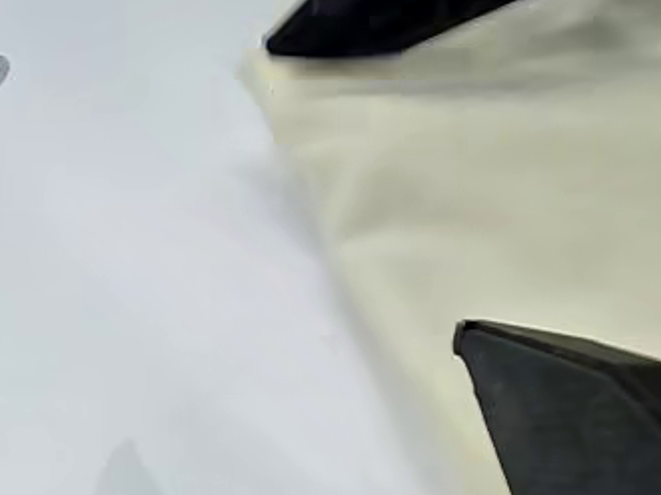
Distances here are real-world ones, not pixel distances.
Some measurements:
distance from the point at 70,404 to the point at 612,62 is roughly 0.194 m
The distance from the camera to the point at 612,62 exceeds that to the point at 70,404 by 0.064 m.
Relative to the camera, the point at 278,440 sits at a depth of 0.142 m.
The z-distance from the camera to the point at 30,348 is 0.170 m.
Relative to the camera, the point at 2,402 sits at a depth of 0.156 m.
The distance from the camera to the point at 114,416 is 0.150 m.
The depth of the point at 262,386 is 0.153 m.
